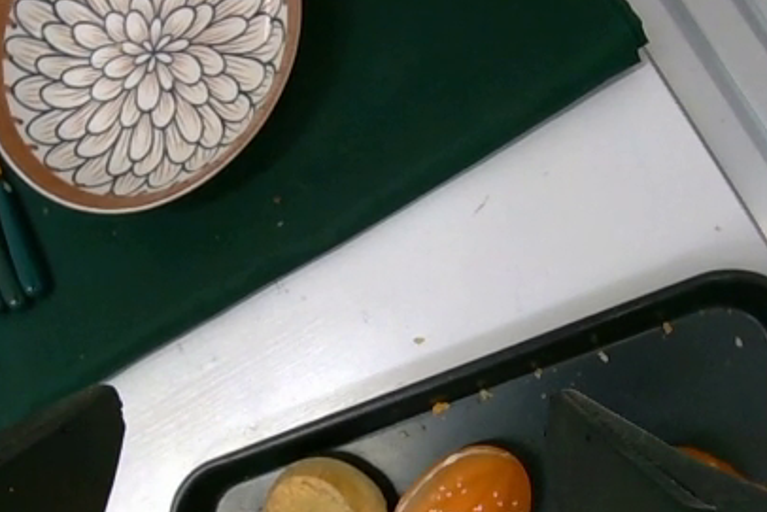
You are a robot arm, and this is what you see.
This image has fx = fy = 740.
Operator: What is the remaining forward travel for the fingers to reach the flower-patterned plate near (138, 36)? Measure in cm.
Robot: 33.2 cm from the fingertips.
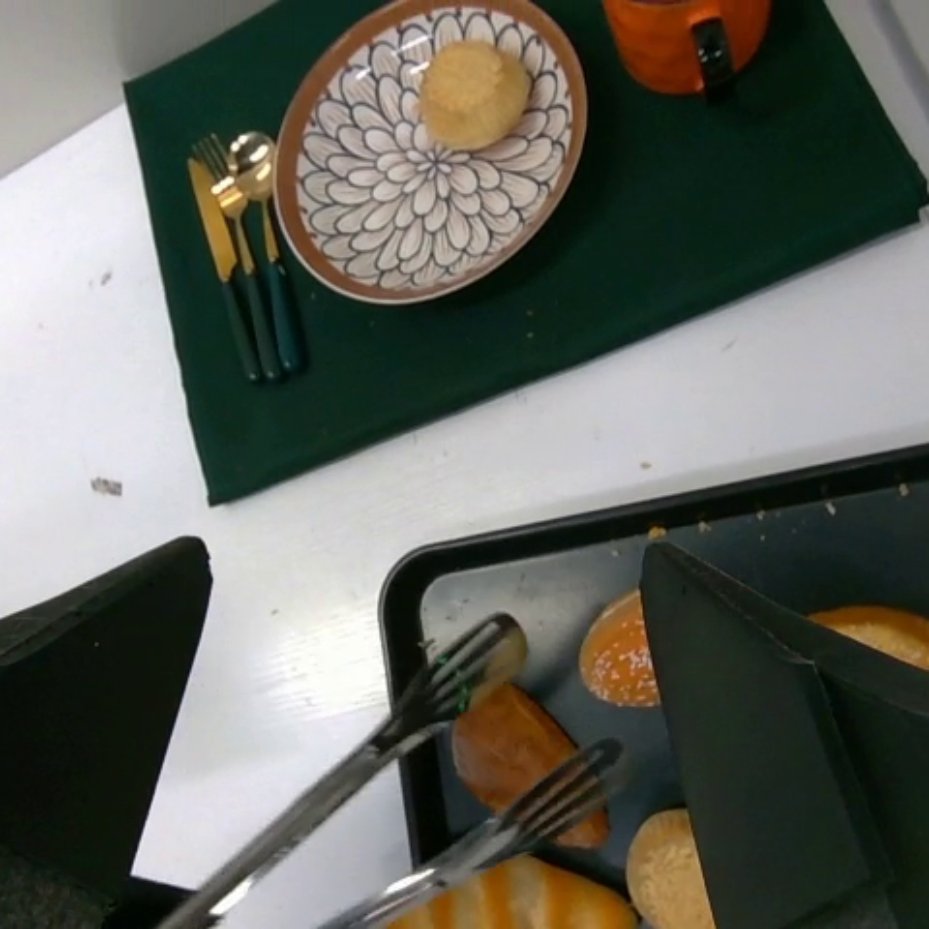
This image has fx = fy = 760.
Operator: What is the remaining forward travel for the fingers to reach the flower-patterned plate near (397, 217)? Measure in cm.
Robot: 35.3 cm from the fingertips.
